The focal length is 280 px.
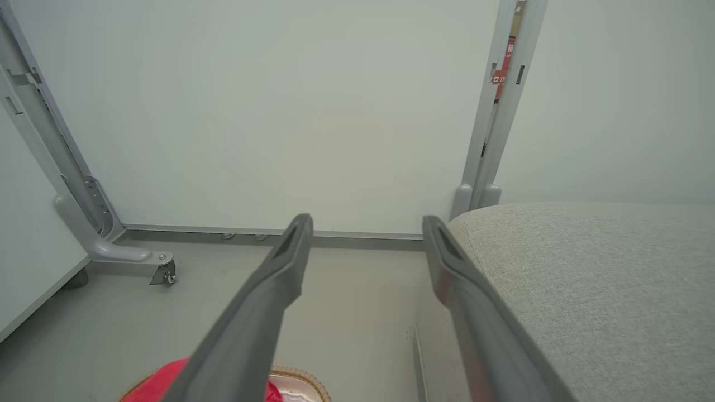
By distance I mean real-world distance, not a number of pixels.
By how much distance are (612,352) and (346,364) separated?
415 millimetres

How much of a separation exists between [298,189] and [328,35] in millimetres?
340

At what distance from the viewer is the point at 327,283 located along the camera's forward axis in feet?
2.228

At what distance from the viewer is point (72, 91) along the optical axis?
23.14 inches

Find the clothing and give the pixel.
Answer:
(162, 379)

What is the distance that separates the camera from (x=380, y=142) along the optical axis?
2.043 feet

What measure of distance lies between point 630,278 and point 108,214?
3.553ft

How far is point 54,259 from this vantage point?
58.7 centimetres

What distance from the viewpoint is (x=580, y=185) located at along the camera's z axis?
64.6 centimetres

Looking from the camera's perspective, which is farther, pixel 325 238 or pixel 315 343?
pixel 325 238

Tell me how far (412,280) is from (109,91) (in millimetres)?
818

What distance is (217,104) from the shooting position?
23.52 inches

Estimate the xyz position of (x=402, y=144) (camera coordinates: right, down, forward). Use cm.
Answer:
(10.1, -17.7, 62.2)

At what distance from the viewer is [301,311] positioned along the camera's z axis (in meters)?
0.614

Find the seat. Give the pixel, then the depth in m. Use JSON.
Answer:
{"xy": [586, 280], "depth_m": 0.250}

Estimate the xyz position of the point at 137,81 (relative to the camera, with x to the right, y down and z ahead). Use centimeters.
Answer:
(-47.4, -30.4, 57.5)

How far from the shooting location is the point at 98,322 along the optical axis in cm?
59.5

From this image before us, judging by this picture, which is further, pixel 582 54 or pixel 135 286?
pixel 135 286

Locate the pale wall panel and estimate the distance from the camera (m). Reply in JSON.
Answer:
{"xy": [279, 112], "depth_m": 0.601}
